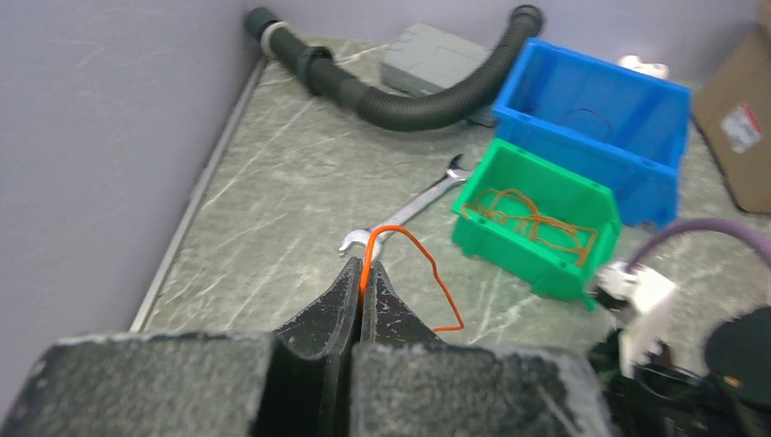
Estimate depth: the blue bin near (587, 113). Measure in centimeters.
54.5 cm
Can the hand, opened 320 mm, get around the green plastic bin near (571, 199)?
yes
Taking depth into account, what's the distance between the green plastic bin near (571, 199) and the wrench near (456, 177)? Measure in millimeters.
142 mm
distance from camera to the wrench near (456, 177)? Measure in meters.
0.521 m
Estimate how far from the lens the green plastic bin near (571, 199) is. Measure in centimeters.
46.0 cm
